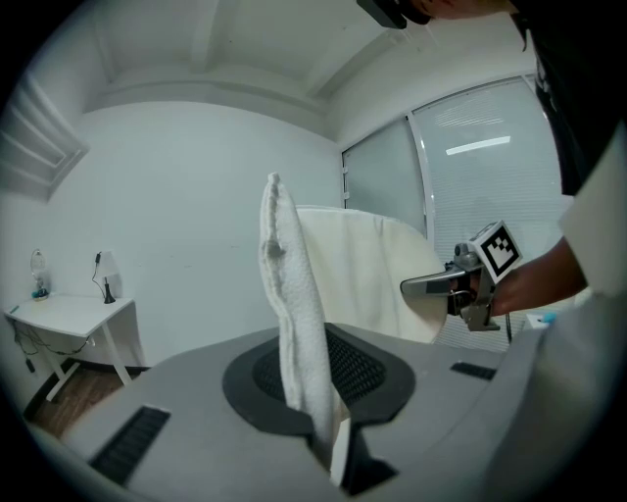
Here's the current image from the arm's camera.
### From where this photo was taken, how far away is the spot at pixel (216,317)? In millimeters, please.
1099 millimetres

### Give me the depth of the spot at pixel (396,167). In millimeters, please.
1225 millimetres

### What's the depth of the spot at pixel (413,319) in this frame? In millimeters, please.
179 millimetres

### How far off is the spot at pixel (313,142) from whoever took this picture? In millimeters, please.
1627 millimetres

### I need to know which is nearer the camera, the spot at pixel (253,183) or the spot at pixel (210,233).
The spot at pixel (210,233)

